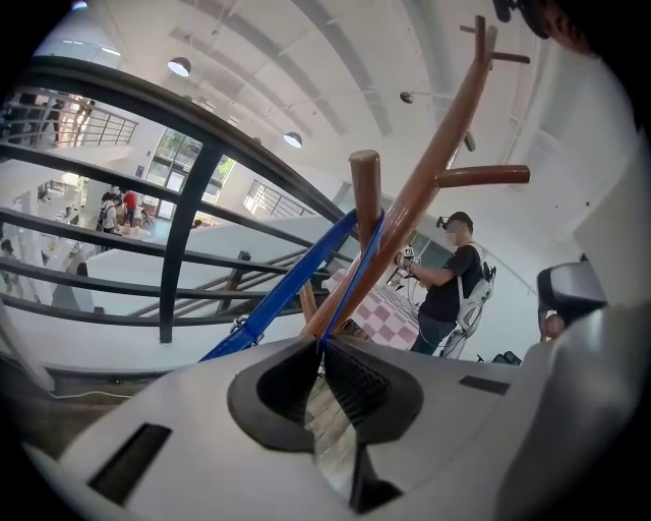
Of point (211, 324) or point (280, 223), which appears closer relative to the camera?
point (211, 324)

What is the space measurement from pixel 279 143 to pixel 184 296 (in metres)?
6.432

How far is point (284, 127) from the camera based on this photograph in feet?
13.549

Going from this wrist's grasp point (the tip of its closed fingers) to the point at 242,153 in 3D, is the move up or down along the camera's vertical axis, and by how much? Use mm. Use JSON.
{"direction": "up", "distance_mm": 343}

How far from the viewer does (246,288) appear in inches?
94.41

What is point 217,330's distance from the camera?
672 millimetres

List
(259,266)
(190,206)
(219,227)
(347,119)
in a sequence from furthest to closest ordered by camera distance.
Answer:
(347,119) > (219,227) > (259,266) > (190,206)

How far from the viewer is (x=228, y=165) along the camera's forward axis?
468.6cm

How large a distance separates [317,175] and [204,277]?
3900mm

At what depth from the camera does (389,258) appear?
0.462 feet

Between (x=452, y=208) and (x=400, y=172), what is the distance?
4.344 feet

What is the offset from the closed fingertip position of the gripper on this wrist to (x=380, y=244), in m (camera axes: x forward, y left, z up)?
(0.024, -0.046, 0.068)

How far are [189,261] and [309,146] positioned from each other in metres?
5.423

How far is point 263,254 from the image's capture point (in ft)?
7.807

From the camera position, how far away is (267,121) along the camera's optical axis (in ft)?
13.005

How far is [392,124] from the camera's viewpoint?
8.316ft

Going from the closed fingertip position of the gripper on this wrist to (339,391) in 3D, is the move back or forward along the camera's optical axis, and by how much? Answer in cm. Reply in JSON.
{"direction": "back", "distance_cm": 2.7}

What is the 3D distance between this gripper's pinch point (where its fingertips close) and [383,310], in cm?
82.0

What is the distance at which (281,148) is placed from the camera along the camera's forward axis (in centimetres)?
491.4

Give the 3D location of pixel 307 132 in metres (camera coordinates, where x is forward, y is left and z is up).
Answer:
(4.160, 0.450, 4.206)

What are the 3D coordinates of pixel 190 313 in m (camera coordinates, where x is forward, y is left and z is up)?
(2.052, 2.207, -0.900)

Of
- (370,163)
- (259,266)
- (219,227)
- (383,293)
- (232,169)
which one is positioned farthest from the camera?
(232,169)

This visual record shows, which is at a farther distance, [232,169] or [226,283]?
[232,169]

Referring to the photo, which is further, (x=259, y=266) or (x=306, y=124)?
(x=306, y=124)

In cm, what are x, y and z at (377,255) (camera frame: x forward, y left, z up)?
(13.9, -5.3, 0.5)

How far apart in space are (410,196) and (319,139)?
5468mm

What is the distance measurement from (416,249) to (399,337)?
4.167m
